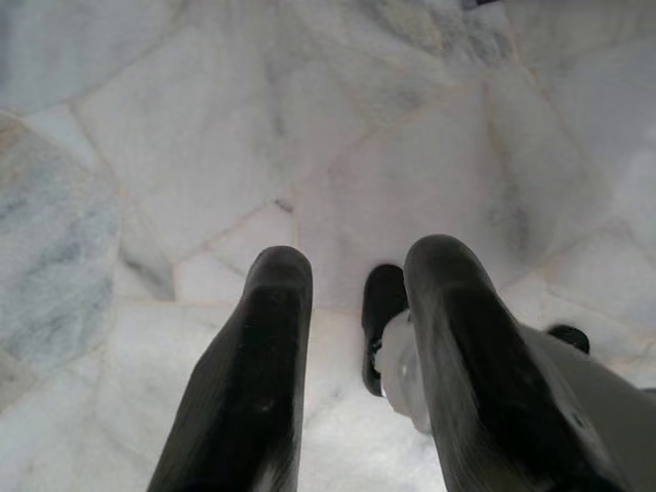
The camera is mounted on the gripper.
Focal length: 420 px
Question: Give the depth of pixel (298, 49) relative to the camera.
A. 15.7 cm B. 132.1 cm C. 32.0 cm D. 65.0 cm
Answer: D

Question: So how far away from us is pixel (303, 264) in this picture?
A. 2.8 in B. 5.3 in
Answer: B

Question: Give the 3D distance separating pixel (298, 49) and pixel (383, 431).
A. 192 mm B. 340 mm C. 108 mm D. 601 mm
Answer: D

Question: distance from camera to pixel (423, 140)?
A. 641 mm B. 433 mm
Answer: A

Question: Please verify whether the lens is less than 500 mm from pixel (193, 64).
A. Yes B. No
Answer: B

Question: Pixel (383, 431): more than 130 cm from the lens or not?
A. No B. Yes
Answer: A

